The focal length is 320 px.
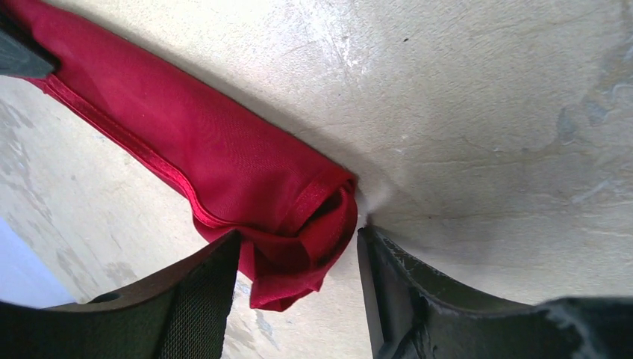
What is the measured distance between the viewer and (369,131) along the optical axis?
127mm

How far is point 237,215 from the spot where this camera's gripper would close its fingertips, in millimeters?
34

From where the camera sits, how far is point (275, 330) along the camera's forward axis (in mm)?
239

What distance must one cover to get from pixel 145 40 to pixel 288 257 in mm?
132

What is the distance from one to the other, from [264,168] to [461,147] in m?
0.079

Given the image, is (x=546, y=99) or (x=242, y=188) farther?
(x=242, y=188)

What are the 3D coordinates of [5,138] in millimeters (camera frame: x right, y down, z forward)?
(-318, -44, 320)

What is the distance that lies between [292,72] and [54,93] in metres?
0.179

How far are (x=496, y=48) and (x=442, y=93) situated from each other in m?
0.020

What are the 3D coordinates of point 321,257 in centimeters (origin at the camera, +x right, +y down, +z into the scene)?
(0.0, 3.1, 13.5)

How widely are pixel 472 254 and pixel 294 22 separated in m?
0.116

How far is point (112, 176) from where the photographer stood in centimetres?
25.0

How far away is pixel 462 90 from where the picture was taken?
4.12 inches

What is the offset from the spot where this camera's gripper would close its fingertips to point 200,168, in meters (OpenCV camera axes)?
(-0.052, -0.032, 0.011)

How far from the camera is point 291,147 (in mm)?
139

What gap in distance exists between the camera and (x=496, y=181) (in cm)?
11.3

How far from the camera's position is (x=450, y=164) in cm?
11.8

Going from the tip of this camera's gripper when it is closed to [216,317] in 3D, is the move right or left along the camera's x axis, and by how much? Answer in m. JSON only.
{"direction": "left", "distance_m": 0.030}

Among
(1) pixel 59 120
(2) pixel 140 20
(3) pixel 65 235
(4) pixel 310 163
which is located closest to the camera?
(4) pixel 310 163

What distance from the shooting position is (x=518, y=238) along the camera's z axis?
119 mm

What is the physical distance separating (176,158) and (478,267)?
15.5 cm

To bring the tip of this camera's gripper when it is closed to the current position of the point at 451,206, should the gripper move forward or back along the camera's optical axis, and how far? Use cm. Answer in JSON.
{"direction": "back", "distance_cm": 2.2}

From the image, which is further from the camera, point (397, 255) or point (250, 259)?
point (250, 259)

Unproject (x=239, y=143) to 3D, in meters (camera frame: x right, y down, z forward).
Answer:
(-0.037, -0.018, 0.143)

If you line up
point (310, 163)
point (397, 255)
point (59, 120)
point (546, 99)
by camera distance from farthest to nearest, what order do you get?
point (59, 120)
point (310, 163)
point (397, 255)
point (546, 99)

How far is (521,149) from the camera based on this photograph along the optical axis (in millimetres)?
105

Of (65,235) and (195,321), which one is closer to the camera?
(195,321)
